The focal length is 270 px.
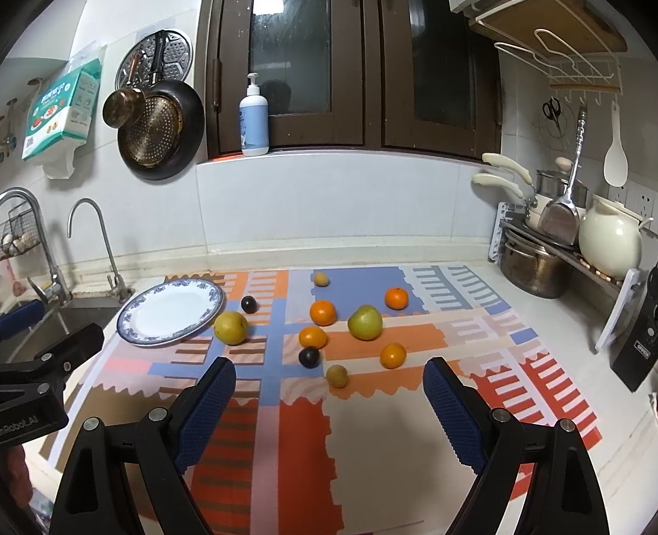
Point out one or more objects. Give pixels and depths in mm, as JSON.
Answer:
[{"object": "blue-rimmed plate", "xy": [130, 322], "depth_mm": 379}, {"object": "patterned mat", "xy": [308, 440], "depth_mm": 225}]

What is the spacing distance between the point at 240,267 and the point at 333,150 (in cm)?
33.7

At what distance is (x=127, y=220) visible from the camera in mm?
512

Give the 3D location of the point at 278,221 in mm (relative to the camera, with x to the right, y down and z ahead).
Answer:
(-110, -101, 564)

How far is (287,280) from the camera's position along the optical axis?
0.533 m

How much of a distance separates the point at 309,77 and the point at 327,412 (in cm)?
64.9

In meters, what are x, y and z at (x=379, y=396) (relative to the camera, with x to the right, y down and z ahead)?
(0.059, 0.148, 0.277)

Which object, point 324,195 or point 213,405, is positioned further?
point 324,195

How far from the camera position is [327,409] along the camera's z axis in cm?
26.1

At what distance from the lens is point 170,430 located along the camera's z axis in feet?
0.192

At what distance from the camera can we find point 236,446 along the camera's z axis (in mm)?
212

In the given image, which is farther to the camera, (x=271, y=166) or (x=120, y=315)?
(x=271, y=166)

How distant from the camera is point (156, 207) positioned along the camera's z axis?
0.512m

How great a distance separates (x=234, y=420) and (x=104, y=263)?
0.624 metres

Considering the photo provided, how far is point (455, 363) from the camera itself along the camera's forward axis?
0.317 m

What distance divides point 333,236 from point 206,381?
523 mm

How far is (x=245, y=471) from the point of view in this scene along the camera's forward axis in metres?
0.187

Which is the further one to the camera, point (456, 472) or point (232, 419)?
point (232, 419)
